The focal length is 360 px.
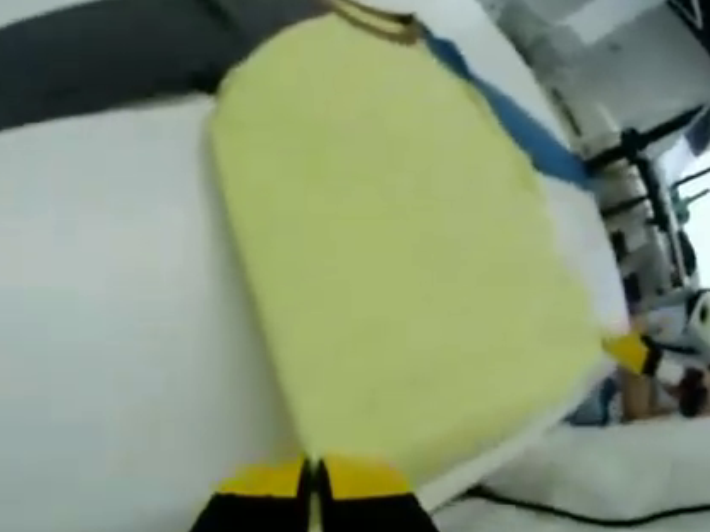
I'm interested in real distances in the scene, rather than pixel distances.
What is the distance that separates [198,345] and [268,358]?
32mm

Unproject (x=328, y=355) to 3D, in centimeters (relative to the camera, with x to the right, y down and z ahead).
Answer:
(-1.2, 4.2, 16.8)

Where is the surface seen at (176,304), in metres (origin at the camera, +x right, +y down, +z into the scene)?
(-0.075, 0.015, 0.140)

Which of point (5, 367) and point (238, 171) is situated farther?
point (238, 171)

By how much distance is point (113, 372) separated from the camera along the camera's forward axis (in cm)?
11.6

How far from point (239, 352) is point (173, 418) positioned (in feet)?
0.136

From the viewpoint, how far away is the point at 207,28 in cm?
20.2

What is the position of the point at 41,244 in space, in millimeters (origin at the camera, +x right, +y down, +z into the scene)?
(-132, -14, 112)

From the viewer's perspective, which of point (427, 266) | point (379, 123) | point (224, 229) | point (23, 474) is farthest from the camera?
point (379, 123)

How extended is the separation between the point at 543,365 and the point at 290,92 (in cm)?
27.7

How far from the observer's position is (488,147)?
34.1 centimetres

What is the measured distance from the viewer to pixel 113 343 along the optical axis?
119 millimetres

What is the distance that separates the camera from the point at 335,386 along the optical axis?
16.4 centimetres

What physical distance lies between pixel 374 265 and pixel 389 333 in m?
0.038

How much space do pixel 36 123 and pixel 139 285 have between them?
0.112 metres

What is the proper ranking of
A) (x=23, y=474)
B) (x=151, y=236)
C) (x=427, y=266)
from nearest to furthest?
(x=23, y=474), (x=151, y=236), (x=427, y=266)

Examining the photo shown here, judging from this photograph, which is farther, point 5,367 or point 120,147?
point 120,147

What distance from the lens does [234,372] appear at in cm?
14.4

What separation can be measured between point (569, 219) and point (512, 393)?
0.314m

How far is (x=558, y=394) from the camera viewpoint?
26.5cm

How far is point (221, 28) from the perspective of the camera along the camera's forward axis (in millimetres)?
208

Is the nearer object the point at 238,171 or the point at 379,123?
the point at 238,171

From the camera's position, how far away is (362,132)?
0.238m
